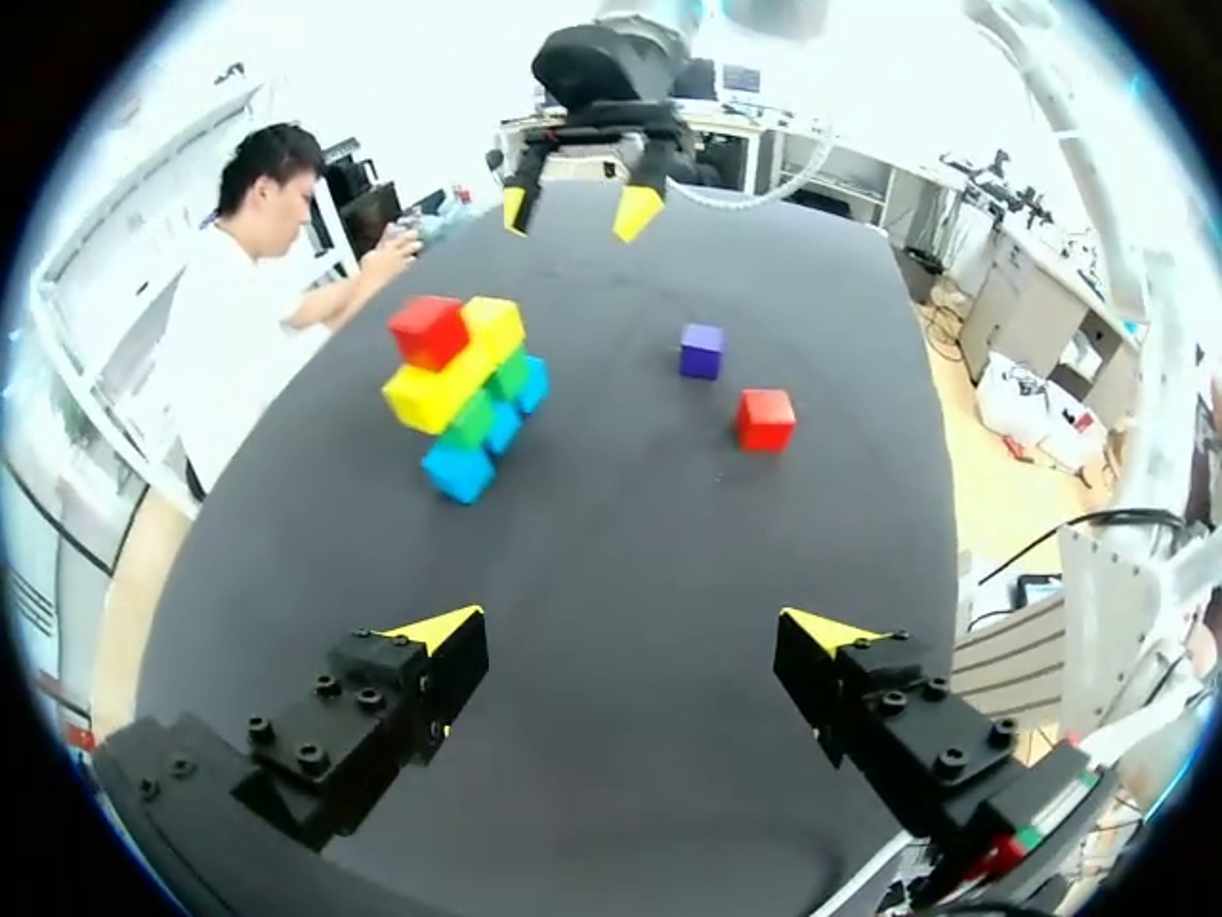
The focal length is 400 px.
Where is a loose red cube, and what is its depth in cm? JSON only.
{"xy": [764, 419], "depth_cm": 24.3}
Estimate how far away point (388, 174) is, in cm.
152.3
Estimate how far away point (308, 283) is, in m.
1.06
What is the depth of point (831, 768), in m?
0.15
